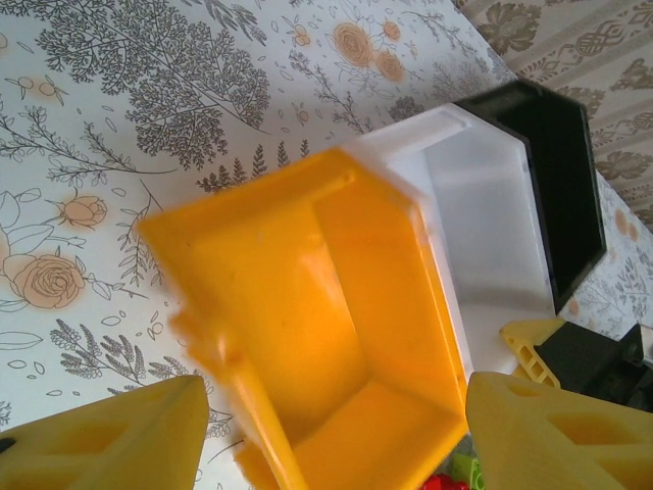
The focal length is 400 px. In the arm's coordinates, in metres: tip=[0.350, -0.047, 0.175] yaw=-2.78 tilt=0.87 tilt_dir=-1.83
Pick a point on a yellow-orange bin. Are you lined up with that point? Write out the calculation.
Yellow-orange bin: pixel (302, 270)
Going straight down, the gripper lands at: (241, 373)
Offset right in the picture ≈ 0.069 m
Offset up in the picture ≈ 0.054 m
Picture right, in the arm's axes = (cos(yaw), sin(yaw)) = (cos(-2.78), sin(-2.78)) = (-0.935, -0.354)
Picture up, in the arm's axes = (-sin(yaw), cos(yaw)) = (0.354, -0.935)
Move = offset right · picture right + offset up · picture up = 0.069 · (-0.935, -0.354) + 0.054 · (0.354, -0.935) = (-0.045, -0.075) m
New position = tip + move = (0.350, -0.047) + (-0.045, -0.075) = (0.305, -0.122) m
Distance to move = √((-0.045)² + (-0.075)²) = 0.087 m
Lined up (within 0.02 m)? 0.087 ≥ 0.02, so no
